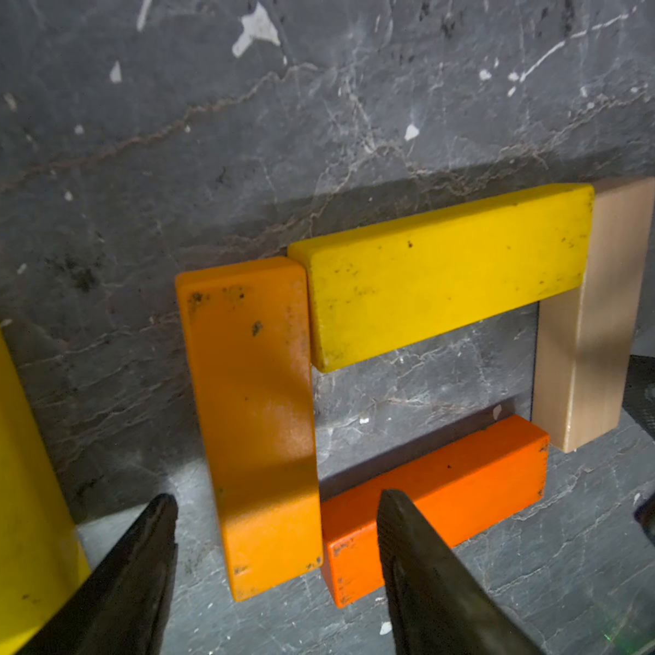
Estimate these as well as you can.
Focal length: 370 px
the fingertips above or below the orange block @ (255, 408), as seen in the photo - below
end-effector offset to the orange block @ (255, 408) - left: 1 centimeter / up: 3 centimeters / forward: 1 centimeter
